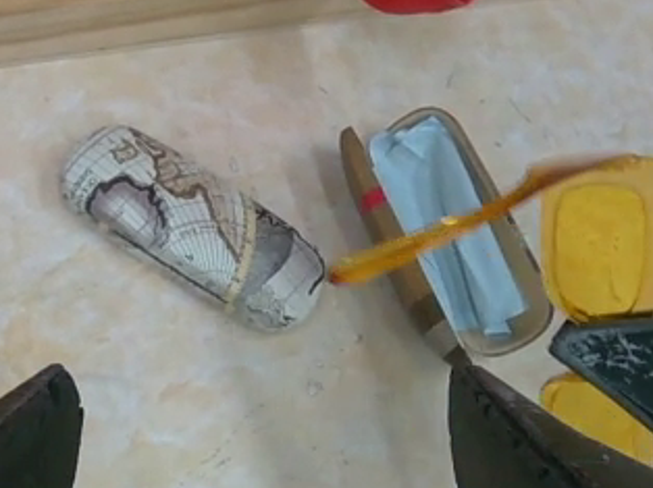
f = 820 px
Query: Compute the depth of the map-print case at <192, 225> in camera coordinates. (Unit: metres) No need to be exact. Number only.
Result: 0.43
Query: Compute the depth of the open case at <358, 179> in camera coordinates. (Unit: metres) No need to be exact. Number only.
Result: 0.47
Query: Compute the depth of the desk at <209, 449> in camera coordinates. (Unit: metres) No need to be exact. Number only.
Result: 0.43
